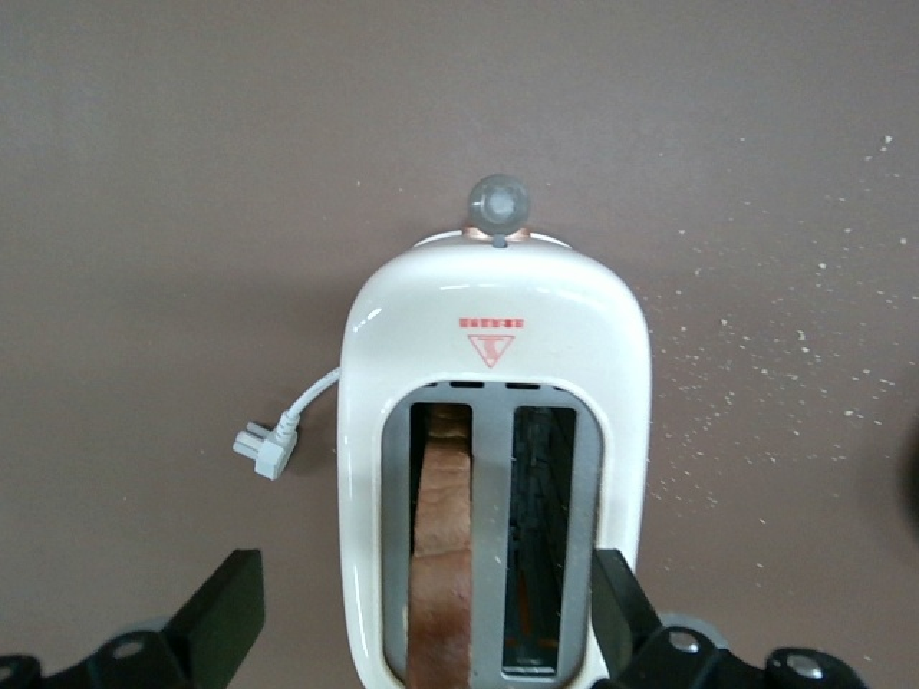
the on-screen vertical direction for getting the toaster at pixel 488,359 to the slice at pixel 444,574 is down
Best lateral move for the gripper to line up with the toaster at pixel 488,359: right.
